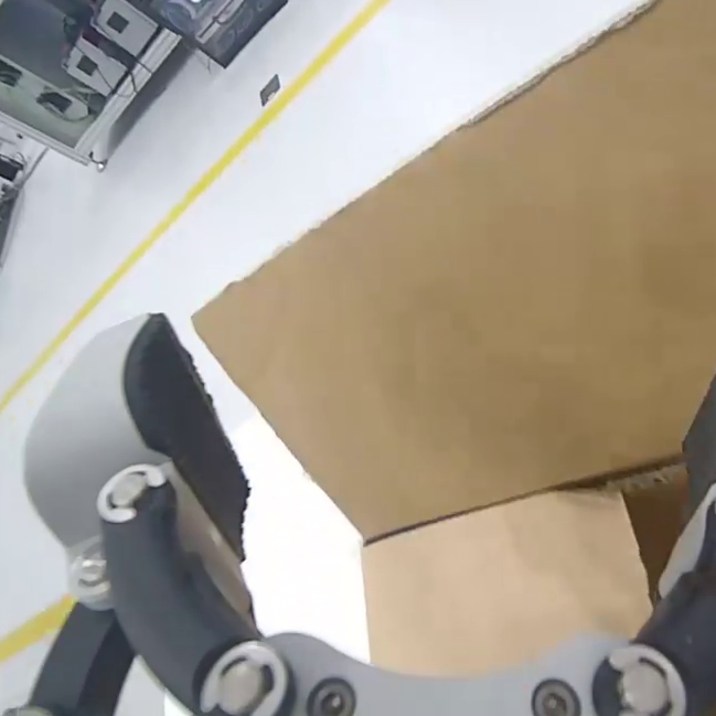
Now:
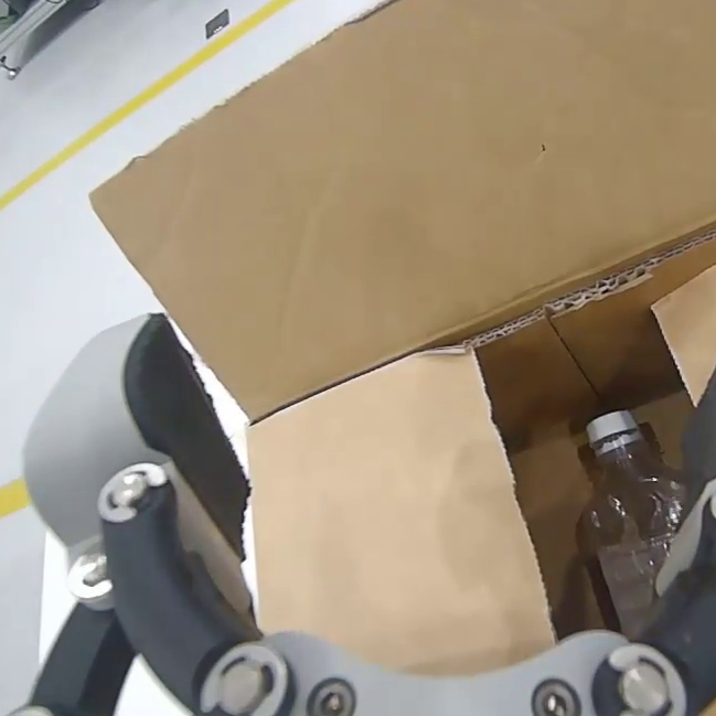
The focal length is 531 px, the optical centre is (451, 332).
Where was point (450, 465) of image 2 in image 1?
hidden
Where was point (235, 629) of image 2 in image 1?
on the gripper
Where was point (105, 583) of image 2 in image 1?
on the gripper
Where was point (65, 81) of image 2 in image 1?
[146, 166]
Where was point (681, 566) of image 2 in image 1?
on the gripper
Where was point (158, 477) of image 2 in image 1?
on the gripper
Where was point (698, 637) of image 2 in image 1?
on the gripper
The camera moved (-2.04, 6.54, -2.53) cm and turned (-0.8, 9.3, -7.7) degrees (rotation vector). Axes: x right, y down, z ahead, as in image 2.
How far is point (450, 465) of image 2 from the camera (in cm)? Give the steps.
Match in image 1: hidden, so can't triangulate
Depth by eye ≈ 20.7 cm
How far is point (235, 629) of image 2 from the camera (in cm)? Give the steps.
Match in image 1: it moves with the camera, so can't triangulate
Depth by eye ≈ 6.7 cm
